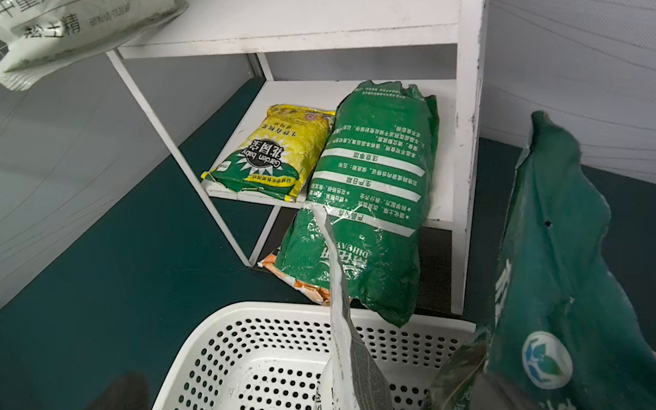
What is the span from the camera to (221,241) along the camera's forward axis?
2.038ft

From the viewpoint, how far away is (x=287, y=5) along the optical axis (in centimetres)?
28.2

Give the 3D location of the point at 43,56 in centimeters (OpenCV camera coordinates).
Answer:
(-18.6, -9.1, 22.9)

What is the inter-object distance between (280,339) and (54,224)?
53.1 centimetres

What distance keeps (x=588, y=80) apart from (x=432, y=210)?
0.329 metres

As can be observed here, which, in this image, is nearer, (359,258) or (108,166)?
(359,258)

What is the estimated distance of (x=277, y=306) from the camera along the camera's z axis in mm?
433

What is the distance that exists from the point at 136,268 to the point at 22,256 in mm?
254

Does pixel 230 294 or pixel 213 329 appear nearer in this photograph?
pixel 213 329

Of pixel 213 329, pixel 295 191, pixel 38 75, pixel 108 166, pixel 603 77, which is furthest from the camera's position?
pixel 108 166

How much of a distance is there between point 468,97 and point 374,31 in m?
0.069

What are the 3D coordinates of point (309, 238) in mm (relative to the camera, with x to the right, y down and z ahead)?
(-18, 28, 358)

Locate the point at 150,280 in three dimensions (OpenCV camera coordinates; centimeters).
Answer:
(-28.7, 11.1, 59.6)

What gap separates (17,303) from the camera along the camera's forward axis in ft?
2.028

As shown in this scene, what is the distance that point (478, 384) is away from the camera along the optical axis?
0.098 meters

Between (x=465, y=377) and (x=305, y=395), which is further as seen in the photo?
(x=305, y=395)

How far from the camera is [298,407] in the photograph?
0.445 meters

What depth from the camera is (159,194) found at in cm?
72.5

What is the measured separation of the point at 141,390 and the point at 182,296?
514 mm

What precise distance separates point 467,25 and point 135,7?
237 millimetres

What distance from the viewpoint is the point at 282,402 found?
17.52 inches

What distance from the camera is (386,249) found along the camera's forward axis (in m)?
0.337

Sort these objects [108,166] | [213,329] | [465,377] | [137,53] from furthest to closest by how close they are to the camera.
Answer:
1. [108,166]
2. [213,329]
3. [137,53]
4. [465,377]
